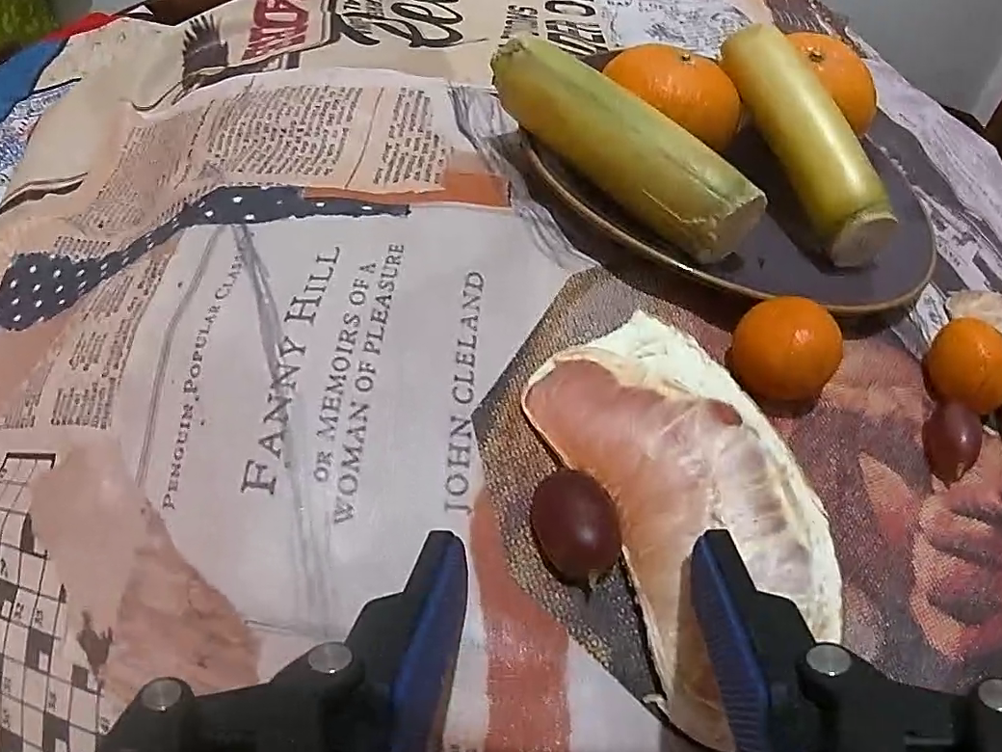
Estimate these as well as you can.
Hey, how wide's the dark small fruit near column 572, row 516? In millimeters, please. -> About 20 millimeters
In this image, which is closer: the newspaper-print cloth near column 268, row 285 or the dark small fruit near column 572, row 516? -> The dark small fruit
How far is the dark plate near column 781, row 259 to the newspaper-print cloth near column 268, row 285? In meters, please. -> About 0.186 meters
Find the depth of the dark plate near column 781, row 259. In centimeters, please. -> About 22.2 centimeters
